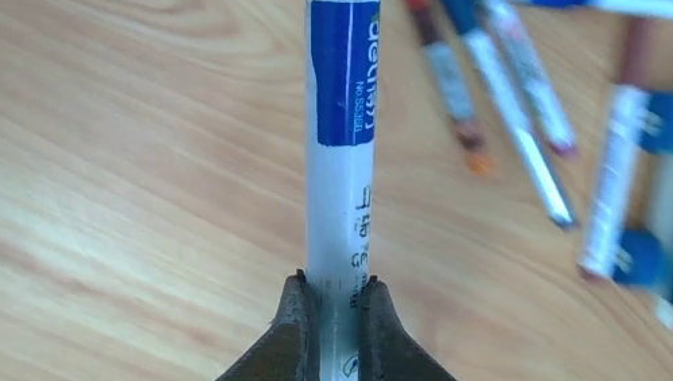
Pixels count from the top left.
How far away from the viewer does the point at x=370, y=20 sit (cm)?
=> 11.2
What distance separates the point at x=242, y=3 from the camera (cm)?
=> 23.2
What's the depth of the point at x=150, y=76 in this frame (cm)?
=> 23.0
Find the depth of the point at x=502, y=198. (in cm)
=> 26.7
